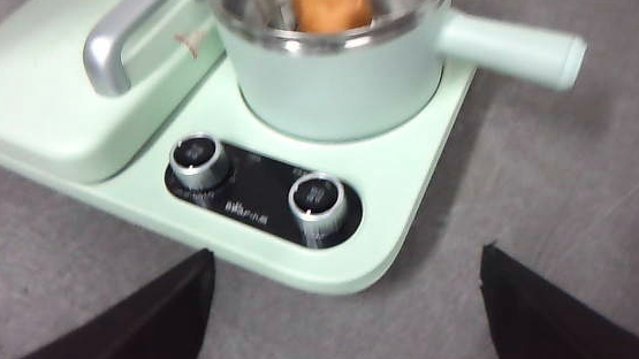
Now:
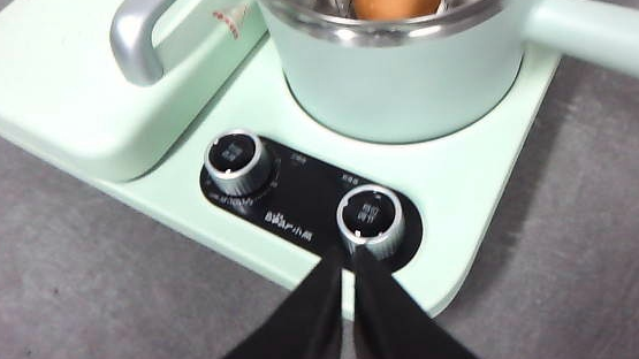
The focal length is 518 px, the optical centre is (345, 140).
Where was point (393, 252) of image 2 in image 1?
[338, 226]
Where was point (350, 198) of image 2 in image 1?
[299, 184]
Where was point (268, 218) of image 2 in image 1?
[228, 206]
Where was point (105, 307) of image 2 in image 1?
[74, 302]
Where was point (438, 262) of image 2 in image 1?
[375, 235]
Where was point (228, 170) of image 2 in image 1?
[191, 166]
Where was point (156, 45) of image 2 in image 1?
[124, 62]
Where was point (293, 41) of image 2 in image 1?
[247, 55]
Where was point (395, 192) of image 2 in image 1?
[338, 178]
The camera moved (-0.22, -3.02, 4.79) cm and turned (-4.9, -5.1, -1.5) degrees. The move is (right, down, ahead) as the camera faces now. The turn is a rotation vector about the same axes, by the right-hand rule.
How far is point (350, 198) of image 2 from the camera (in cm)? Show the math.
Match in image 1: (299, 184)
Lens distortion: small
With the camera's turn undone = (299, 184) rotated by (4.9, 5.1, 1.5) degrees = (345, 139)
Shift in y = 139 − 198 = -59 px
Pixels from centre = 139 − 140 = -1 px
Depth = (focal length × move down − pixels from centre × move ahead) ÷ shift = (518 × (-3.02) − (-1) × 4.79) ÷ (-59) = (-1564.36 − (-4.79)) ÷ (-59) = -1559.57 ÷ (-59) = 26.4 cm
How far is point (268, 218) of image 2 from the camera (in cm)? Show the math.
Match in image 1: (228, 206)
Lens distortion: small
With the camera's turn undone = (228, 206) rotated by (4.9, 5.1, 1.5) degrees = (275, 158)
Shift in y = 158 − 218 = -60 px
Pixels from centre = 158 − 140 = 18 px
Depth = (focal length × move down − pixels from centre × move ahead) ÷ shift = (518 × (-3.02) − 18 × 4.79) ÷ (-60) = (-1564.36 − 86.22) ÷ (-60) = -1650.58 ÷ (-60) = 27.5 cm
